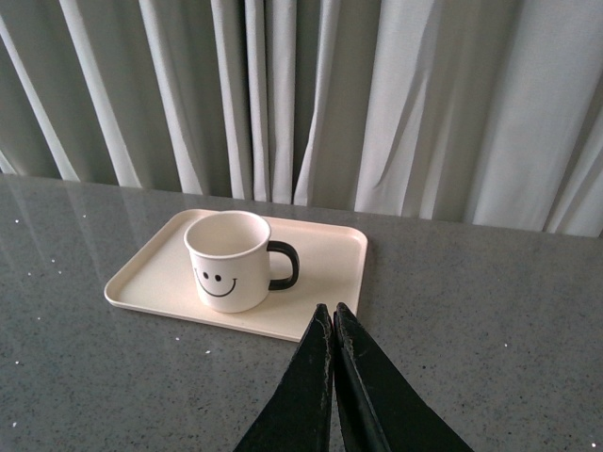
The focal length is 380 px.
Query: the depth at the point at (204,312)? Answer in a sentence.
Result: The point at (204,312) sits 0.437 meters from the camera.
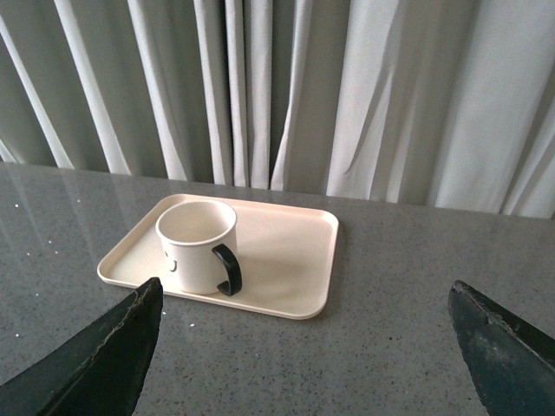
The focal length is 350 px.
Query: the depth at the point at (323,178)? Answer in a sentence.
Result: The point at (323,178) sits 0.645 meters from the camera.
